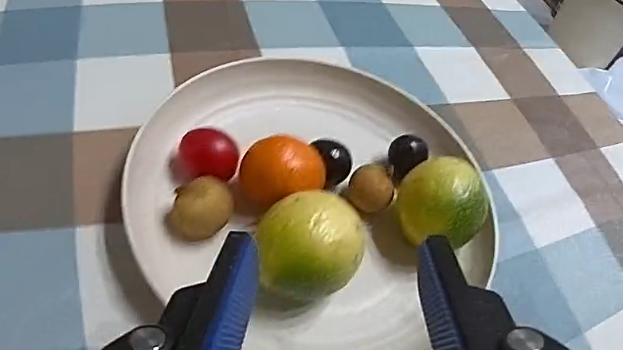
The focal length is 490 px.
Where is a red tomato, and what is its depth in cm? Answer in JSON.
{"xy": [208, 154], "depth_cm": 28.4}
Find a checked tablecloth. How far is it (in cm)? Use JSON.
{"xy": [33, 65], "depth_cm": 34.1}
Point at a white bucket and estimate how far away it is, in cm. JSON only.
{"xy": [596, 9], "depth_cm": 144.4}
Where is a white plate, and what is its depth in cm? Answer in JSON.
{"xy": [353, 99], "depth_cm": 38.7}
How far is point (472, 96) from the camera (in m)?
0.462
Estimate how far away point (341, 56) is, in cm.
44.8
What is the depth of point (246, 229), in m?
0.297
